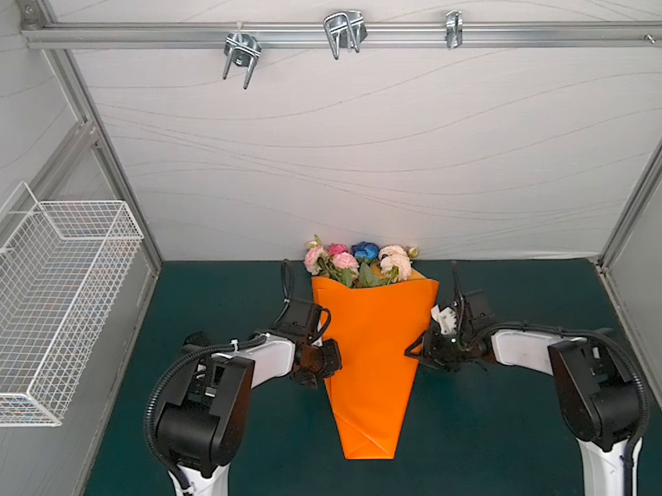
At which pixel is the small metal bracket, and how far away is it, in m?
(453, 31), 0.804 m
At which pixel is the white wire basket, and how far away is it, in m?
(12, 337), 0.696 m
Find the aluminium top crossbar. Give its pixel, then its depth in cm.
(37, 35), 79.1 cm
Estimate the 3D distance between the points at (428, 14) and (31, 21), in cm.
66.4
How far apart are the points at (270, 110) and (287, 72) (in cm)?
8.3
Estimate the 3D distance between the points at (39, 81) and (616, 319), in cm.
129.5
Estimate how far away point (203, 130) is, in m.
0.982
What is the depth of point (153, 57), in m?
0.884
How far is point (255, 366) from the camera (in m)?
0.566
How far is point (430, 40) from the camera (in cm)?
81.7
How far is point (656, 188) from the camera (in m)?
1.078
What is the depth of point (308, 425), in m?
0.960
